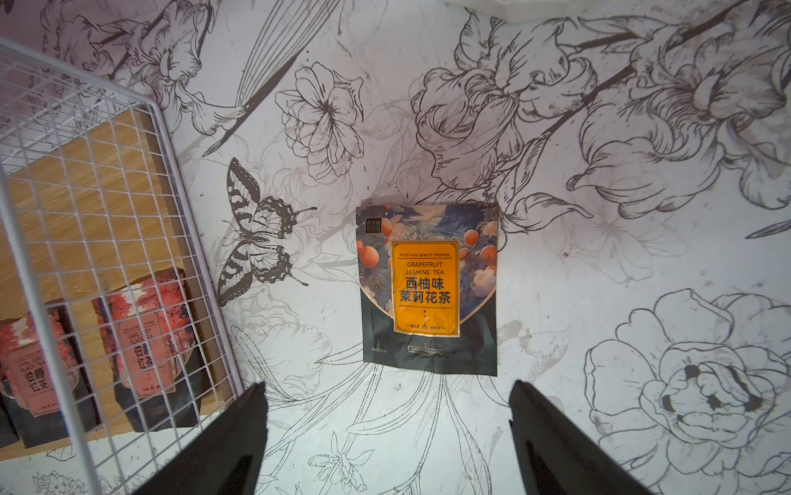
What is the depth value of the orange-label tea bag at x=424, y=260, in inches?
It's 6 inches away.
